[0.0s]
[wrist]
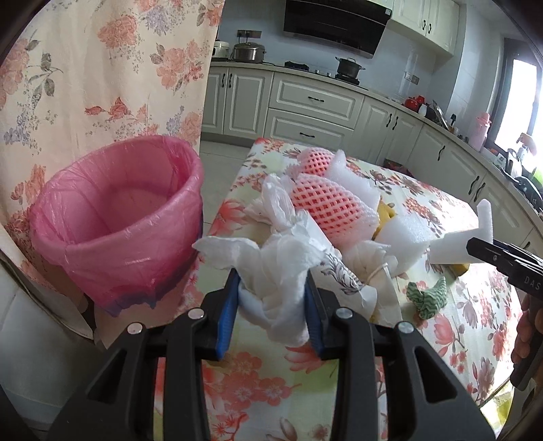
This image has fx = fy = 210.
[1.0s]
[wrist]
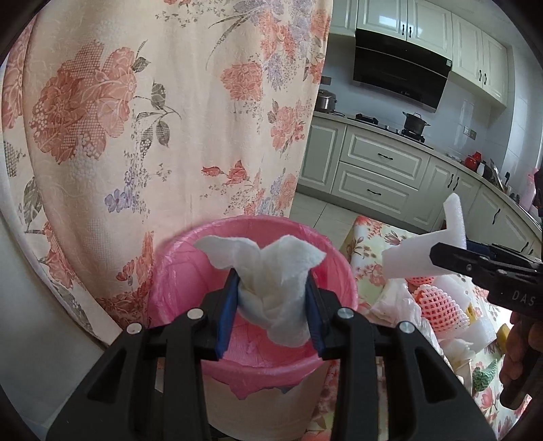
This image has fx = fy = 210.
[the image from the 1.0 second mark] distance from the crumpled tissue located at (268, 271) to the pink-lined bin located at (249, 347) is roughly 22.5 cm
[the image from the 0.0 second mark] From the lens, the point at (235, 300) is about 10.4 cm away.
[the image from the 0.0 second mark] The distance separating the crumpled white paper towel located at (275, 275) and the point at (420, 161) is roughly 181.9 cm.
